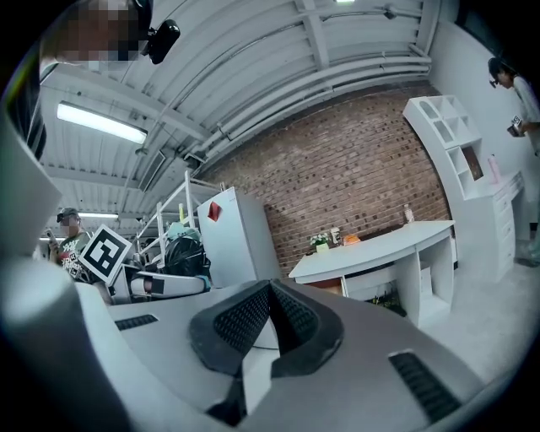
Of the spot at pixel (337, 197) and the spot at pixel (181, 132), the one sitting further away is the spot at pixel (181, 132).
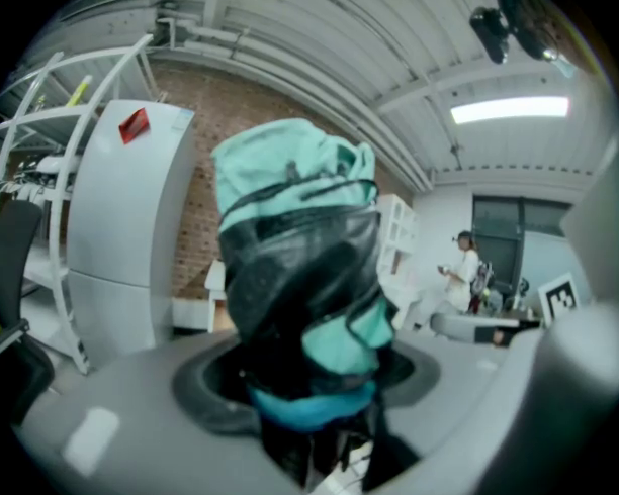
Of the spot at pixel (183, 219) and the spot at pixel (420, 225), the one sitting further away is the spot at pixel (420, 225).
